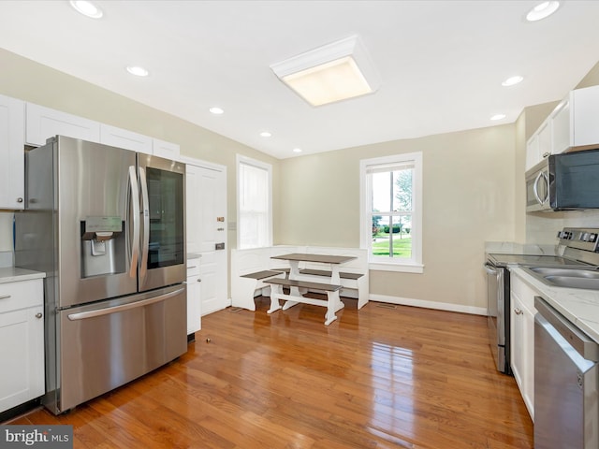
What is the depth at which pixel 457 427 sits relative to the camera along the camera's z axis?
1.70 metres

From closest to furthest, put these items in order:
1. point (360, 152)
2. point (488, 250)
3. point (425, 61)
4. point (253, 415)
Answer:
point (253, 415)
point (425, 61)
point (488, 250)
point (360, 152)

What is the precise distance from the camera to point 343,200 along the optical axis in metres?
4.81

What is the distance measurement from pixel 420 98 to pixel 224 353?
3265mm

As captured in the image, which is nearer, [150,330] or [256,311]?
[150,330]

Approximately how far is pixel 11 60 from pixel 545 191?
171 inches

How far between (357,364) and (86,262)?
2292mm

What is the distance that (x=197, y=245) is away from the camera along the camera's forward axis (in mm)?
3648

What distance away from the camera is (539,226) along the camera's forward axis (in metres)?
3.08

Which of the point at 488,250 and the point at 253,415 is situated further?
the point at 488,250

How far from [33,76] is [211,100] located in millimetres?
1405

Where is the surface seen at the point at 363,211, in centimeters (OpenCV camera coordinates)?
(106, -21, 462)

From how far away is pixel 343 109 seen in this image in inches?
125

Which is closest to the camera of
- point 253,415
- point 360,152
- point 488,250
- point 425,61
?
point 253,415

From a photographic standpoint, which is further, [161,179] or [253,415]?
[161,179]

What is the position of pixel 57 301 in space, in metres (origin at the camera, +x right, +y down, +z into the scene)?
(-1.55, 0.49, 1.78)

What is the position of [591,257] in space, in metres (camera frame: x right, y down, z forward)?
(2.22, 0.25, 2.12)

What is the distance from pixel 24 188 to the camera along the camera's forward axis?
2.02 m

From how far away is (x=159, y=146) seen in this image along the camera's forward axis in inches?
116

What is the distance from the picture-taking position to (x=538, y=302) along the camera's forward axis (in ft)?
4.84

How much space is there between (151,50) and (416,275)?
13.5ft

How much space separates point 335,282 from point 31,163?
341 cm

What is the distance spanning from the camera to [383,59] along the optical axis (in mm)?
2217
